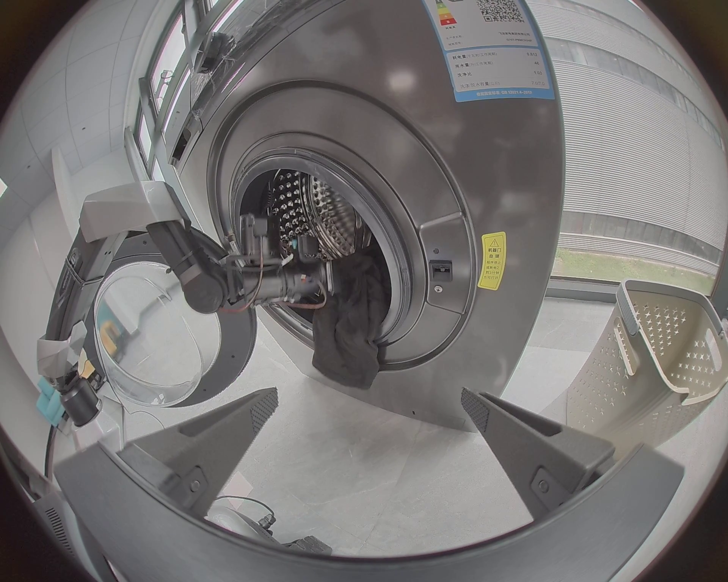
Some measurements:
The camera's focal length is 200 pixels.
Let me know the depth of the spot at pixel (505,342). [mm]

The depth is 185 mm.

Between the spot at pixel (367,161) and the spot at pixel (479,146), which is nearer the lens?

The spot at pixel (479,146) is closest.

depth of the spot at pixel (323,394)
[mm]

611 mm.

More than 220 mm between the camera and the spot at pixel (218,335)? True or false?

true

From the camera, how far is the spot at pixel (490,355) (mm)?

207 mm.

